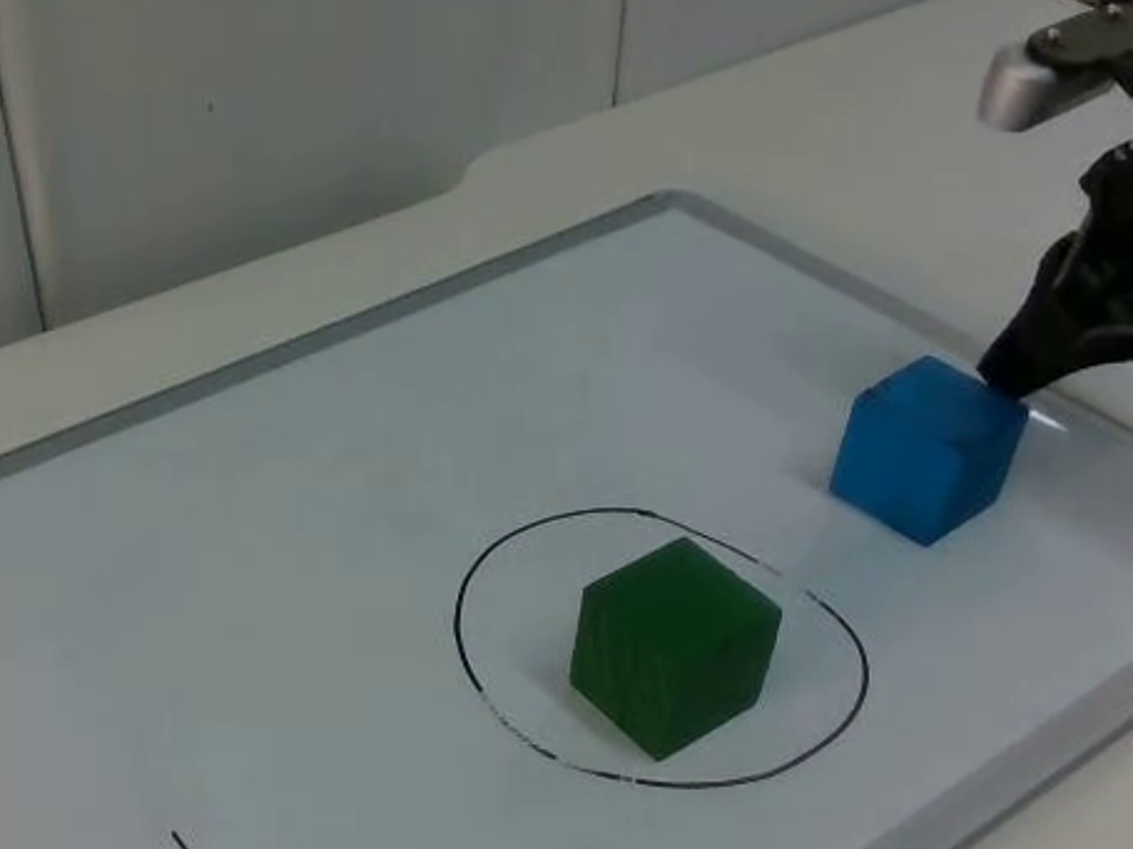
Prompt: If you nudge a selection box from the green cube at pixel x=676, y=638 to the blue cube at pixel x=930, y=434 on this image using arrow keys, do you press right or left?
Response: right

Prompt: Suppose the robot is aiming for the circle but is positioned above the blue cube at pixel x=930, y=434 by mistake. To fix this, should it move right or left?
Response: left

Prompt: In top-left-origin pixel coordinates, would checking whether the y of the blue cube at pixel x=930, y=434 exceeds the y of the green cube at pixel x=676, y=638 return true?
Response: no

